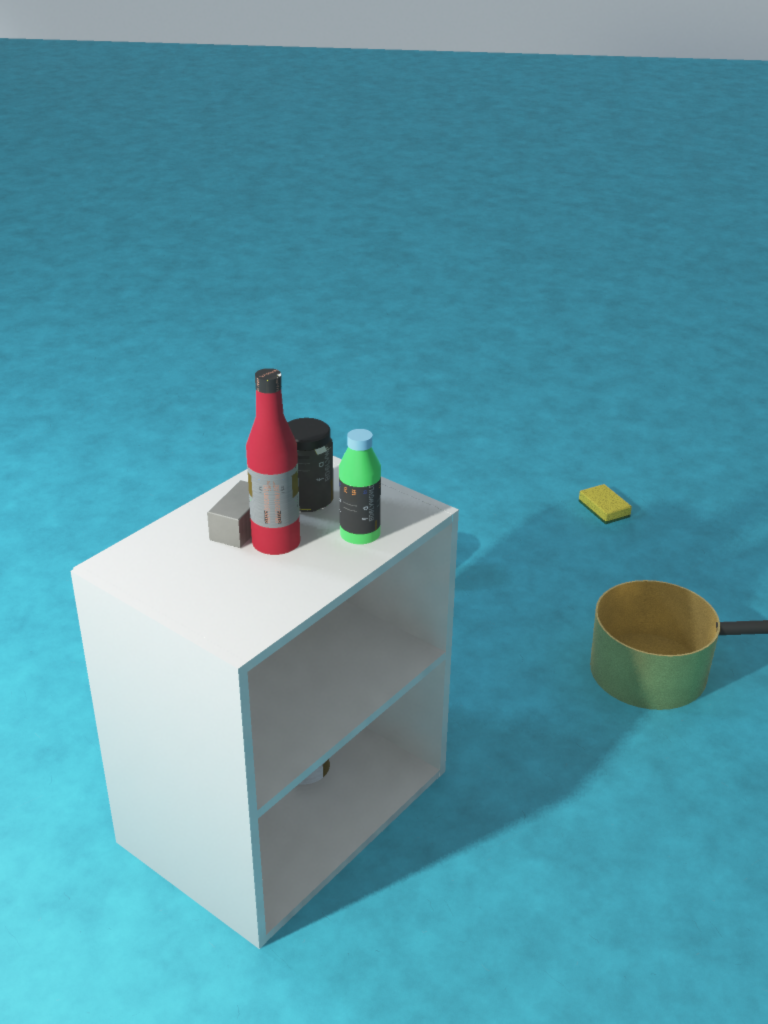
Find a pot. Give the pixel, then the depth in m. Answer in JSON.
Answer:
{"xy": [661, 632], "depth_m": 2.063}

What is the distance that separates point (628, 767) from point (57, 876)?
2.785 ft

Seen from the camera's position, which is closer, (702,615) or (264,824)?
(264,824)

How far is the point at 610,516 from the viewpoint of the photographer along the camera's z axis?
236.1 cm

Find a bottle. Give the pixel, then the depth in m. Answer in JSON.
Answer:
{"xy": [272, 471], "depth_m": 1.385}

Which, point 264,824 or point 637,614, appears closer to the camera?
point 264,824

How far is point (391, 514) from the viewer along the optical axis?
1.528 metres

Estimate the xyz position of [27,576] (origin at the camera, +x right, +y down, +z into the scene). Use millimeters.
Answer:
(-663, 120, 2204)

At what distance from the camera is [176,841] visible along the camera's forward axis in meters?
1.552

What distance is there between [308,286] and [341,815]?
199.5cm

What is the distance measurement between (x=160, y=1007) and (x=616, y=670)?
0.866m

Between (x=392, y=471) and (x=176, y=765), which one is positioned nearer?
(x=176, y=765)

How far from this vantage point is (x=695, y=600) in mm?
1990

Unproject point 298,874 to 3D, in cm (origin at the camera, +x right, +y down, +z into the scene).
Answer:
(-11.7, 49.5, 161.6)

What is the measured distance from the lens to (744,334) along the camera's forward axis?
10.270 feet

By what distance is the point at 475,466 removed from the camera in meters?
2.551

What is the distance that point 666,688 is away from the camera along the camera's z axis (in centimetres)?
189.0

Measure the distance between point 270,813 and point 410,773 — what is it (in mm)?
219

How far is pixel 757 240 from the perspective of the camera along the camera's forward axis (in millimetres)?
3719
